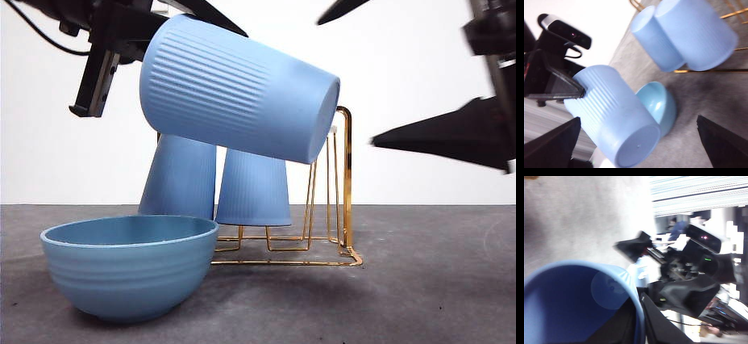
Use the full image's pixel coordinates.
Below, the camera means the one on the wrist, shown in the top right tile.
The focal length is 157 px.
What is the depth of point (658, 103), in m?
0.342
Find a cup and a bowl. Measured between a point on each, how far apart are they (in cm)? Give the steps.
Cup: pixel (611, 111), depth ≈ 16.8 cm
Bowl: pixel (659, 105), depth ≈ 34.1 cm
Offset across the image ≈ 7.4 cm
Depth offset = 34.1 - 16.8 = 17.3 cm
Distance = sqrt(offset across the image^2 + depth offset^2) = sqrt(7.4^2 + 17.3^2) = 18.8 cm
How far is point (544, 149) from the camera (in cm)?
8.2
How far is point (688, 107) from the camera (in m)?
0.293
